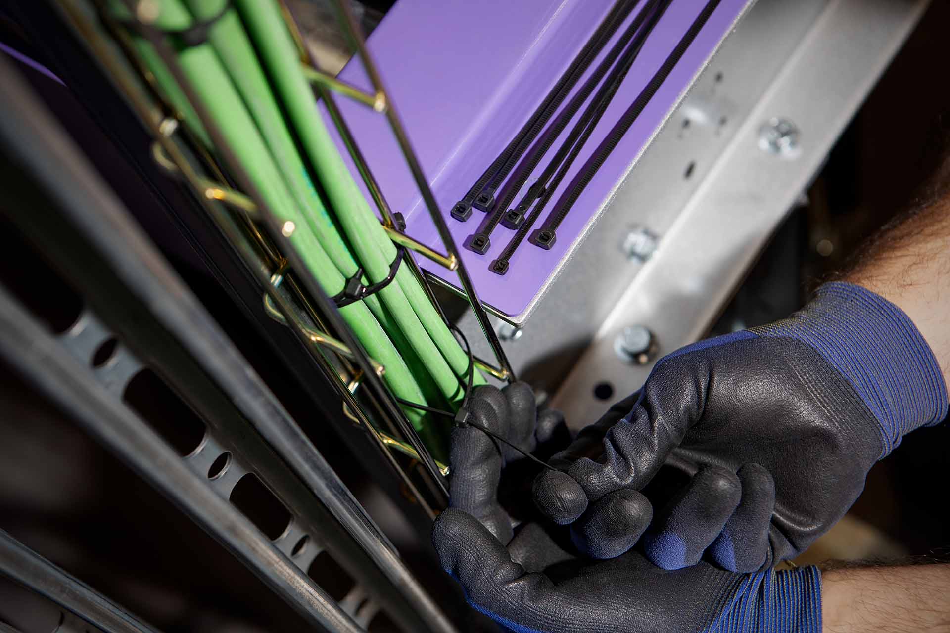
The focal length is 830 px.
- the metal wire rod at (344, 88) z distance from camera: 13.7 inches
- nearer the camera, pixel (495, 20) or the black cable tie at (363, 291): the black cable tie at (363, 291)
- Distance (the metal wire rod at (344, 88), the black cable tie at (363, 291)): 4.2 inches
